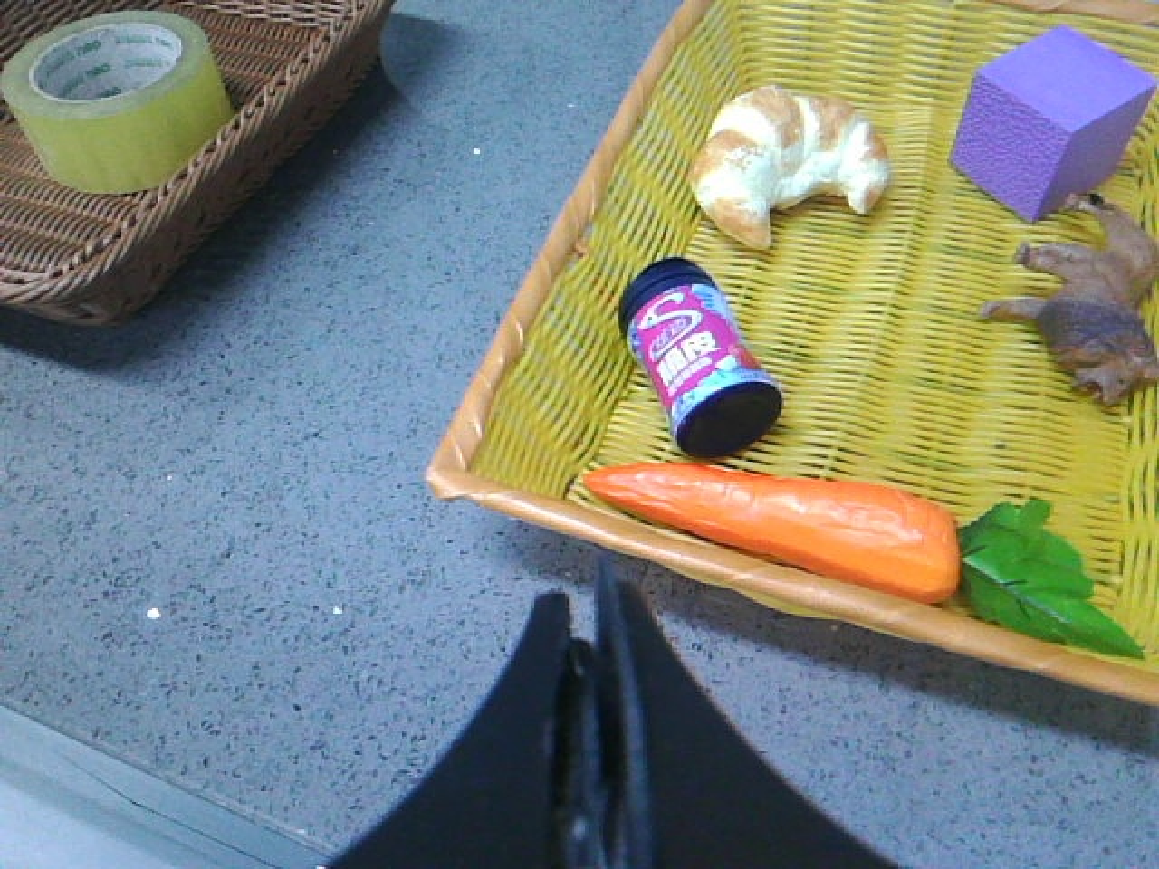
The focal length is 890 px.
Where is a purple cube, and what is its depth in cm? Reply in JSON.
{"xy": [1056, 107], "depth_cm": 42.2}
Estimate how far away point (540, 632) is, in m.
0.10
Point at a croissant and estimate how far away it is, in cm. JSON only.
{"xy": [779, 149], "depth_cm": 44.7}
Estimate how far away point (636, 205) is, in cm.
44.4
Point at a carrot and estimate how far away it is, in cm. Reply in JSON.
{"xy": [875, 534], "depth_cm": 31.6}
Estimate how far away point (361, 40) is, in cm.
52.8
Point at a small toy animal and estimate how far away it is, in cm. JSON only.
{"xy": [1092, 326], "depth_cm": 38.6}
